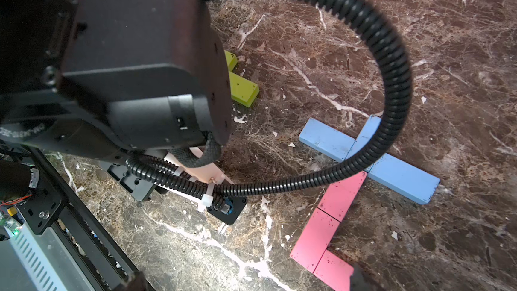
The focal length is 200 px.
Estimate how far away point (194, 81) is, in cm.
8.2
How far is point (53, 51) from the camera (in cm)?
8.1
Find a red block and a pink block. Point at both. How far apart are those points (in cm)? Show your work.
Red block: at (321, 225), depth: about 22.7 cm
Pink block: at (333, 270), depth: about 21.4 cm
Offset in the image plane: about 4.2 cm
Depth offset = 22.7 - 21.4 = 1.3 cm
Distance = sqrt(offset in the image plane^2 + depth offset^2) = sqrt(4.2^2 + 1.3^2) = 4.4 cm
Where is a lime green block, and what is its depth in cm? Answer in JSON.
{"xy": [243, 88], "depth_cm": 29.5}
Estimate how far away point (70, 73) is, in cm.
7.8
